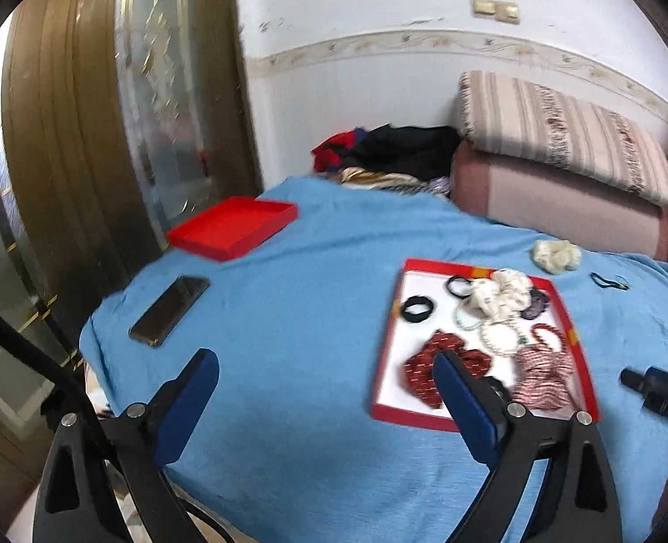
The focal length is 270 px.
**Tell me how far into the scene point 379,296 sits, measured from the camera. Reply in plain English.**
The estimated depth of point 379,296 from the camera is 38.1 cm.

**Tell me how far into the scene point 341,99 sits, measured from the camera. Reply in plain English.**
The estimated depth of point 341,99 from the camera is 92.3 cm.

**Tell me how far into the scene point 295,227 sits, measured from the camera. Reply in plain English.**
The estimated depth of point 295,227 from the camera is 60.0 cm.

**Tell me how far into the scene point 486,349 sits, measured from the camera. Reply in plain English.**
The estimated depth of point 486,349 from the camera is 28.2 cm.

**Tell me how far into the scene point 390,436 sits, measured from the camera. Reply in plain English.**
The estimated depth of point 390,436 from the camera is 21.6 cm.

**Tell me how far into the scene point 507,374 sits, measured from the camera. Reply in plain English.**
The estimated depth of point 507,374 from the camera is 24.8 cm.

